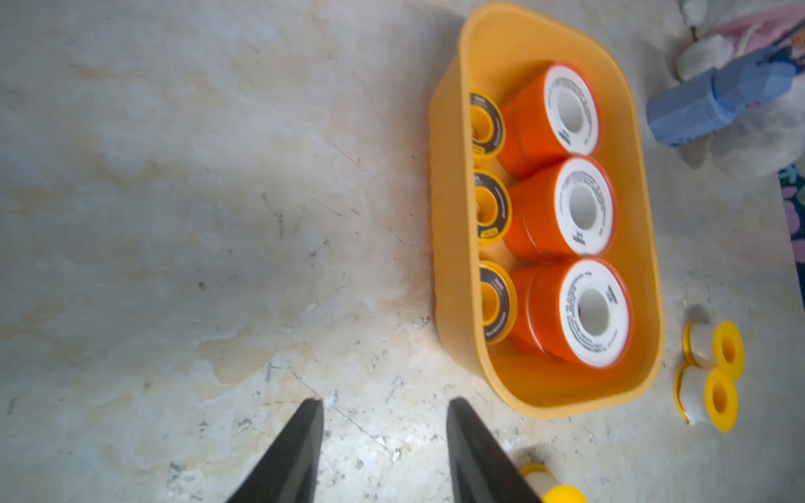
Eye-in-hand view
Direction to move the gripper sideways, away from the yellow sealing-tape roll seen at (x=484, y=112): left.
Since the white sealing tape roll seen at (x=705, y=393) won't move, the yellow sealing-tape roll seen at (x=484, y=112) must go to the right in the image to meet it.
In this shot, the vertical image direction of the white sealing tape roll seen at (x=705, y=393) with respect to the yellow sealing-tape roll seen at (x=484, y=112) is down.
